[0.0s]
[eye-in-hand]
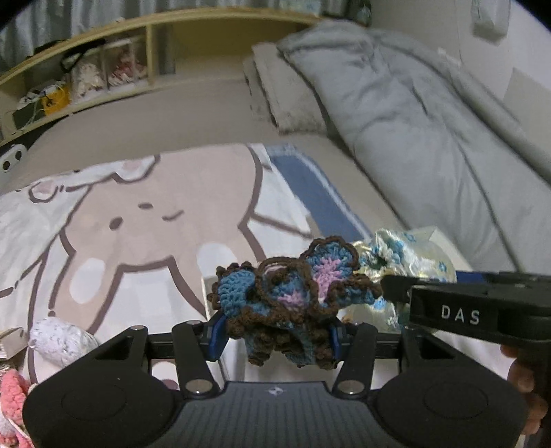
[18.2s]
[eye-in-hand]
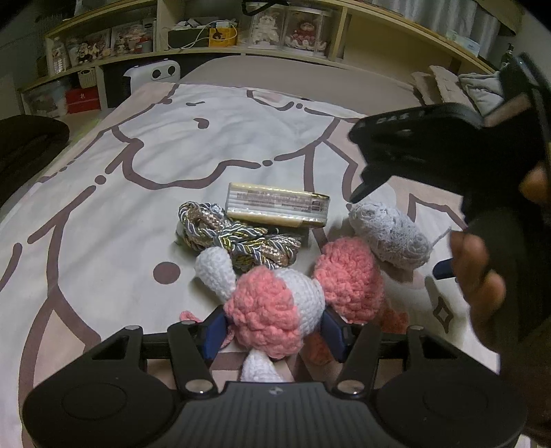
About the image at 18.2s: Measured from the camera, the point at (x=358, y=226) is 21 cm away.
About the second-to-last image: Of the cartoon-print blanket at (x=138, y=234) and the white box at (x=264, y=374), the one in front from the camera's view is the white box.
